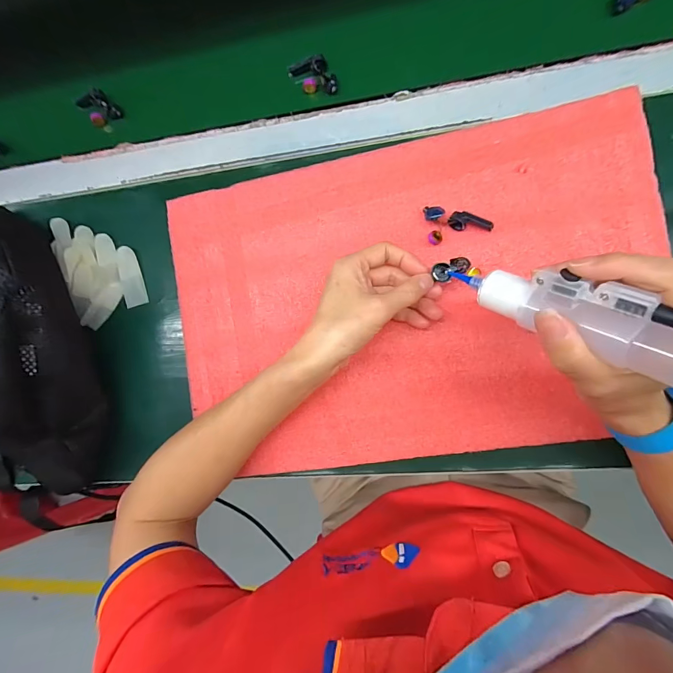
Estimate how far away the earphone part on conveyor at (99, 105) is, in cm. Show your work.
Edge pixels: (90, 89), (120, 120)
Actual span ≈ 4.4 cm
Span in the image = √((120 − 90)² + (120 − 89)²) = 43 px
Focal length ≈ 360 px
Depth = focal length × actual span / span in the image = 360 × 4.4 / 43 = 36.8 cm
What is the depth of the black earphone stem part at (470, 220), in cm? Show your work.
Edge pixels: (447, 222), (492, 222)
Actual span ≈ 3.7 cm
Span in the image = 492 − 447 = 45 px
Depth = focal length × actual span / span in the image = 360 × 3.7 / 45 = 29.6 cm
